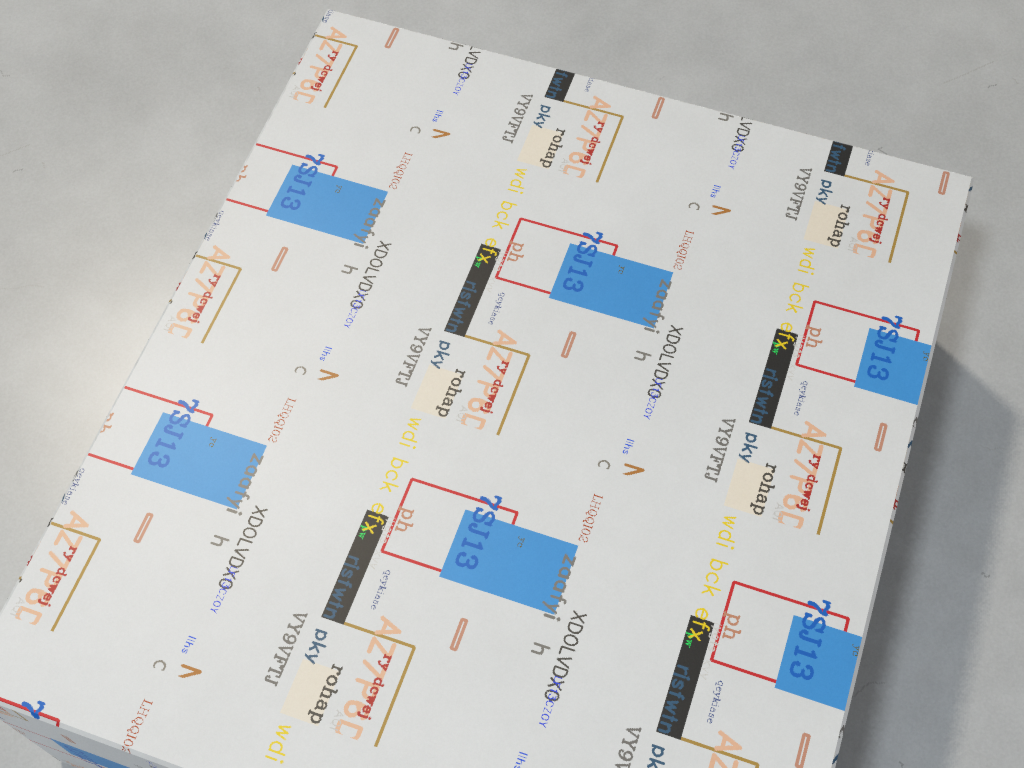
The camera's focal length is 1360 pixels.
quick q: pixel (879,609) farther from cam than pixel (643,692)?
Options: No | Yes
Yes
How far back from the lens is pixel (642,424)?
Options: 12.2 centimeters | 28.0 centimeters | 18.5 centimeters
28.0 centimeters
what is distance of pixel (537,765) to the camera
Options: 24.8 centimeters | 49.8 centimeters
24.8 centimeters
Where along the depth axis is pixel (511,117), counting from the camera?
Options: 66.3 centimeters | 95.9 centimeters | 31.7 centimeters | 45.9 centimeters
31.7 centimeters
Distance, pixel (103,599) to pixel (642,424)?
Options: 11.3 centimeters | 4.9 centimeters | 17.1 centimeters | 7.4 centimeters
11.3 centimeters
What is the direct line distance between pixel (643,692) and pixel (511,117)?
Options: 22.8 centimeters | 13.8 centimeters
13.8 centimeters
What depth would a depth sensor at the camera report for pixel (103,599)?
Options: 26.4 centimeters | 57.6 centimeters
26.4 centimeters
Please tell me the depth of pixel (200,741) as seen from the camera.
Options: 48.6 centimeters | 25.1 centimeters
25.1 centimeters
